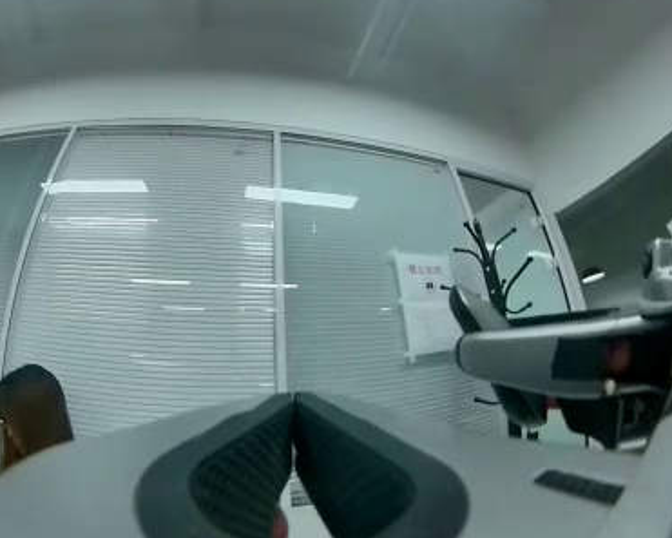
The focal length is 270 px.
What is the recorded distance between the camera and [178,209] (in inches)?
38.38

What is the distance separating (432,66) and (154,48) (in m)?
2.200

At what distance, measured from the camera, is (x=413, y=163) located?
4.947ft

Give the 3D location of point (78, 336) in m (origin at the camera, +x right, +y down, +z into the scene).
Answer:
(-0.890, 0.249, 0.694)

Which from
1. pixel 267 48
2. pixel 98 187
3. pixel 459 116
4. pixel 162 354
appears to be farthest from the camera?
pixel 459 116

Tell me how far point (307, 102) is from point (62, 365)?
170.9 cm

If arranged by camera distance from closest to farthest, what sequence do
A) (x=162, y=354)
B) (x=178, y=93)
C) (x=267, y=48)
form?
(x=162, y=354), (x=178, y=93), (x=267, y=48)

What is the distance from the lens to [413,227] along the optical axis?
4.374 ft

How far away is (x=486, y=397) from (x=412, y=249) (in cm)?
78.0

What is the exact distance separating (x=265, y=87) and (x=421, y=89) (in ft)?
3.980

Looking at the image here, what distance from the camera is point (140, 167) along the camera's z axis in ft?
3.194

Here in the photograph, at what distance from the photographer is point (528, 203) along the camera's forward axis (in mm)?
1899

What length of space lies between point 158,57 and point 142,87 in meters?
0.350

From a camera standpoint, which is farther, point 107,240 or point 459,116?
point 459,116

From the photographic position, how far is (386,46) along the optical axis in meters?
1.822

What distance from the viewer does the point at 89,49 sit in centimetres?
106.9

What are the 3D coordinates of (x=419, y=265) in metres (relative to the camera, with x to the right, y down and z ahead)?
(0.381, -0.016, 1.247)

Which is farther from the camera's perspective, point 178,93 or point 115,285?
point 178,93

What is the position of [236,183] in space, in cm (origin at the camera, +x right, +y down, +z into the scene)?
(-42.8, -37.5, 110.2)

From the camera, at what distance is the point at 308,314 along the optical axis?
1.019m

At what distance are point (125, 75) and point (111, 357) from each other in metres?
1.577

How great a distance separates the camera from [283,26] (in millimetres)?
1637

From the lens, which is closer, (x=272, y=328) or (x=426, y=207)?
(x=272, y=328)
